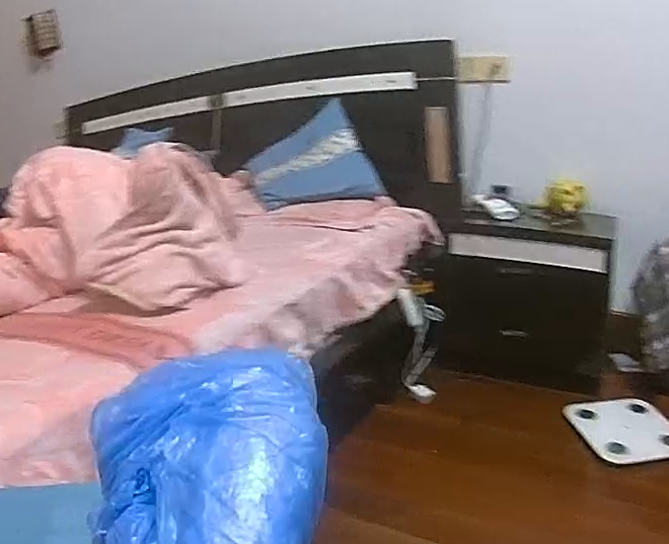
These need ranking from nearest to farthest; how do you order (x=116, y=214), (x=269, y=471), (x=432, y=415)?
(x=269, y=471) < (x=116, y=214) < (x=432, y=415)

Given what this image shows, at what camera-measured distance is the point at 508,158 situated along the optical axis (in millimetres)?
1997

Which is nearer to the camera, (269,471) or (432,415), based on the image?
(269,471)

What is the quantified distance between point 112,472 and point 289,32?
92.84 inches

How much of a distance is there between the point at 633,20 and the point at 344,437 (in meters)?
1.606

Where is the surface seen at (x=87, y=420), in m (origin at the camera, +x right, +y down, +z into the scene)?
(-0.356, 0.208, 0.806)

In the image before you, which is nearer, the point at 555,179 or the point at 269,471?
the point at 269,471

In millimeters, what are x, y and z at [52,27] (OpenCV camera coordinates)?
(-1359, -1380, 2789)

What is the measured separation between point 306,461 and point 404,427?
4.908 ft

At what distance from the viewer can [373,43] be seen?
2112 millimetres

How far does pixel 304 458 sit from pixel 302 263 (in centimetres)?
135.1

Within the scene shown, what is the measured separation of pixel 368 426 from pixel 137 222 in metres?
0.804

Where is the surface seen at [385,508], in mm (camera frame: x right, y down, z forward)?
(119, 492, 1219)

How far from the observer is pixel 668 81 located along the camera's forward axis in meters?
1.670

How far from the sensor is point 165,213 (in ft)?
3.796

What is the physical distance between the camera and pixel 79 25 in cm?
272.4

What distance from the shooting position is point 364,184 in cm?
192.7

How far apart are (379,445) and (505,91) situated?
1252 mm

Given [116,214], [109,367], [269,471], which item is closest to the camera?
[269,471]

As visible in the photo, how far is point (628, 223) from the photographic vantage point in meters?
1.838

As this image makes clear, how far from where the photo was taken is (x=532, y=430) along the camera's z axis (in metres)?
1.496

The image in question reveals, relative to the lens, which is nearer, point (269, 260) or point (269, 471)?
point (269, 471)

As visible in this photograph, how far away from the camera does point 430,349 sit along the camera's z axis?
185.1cm
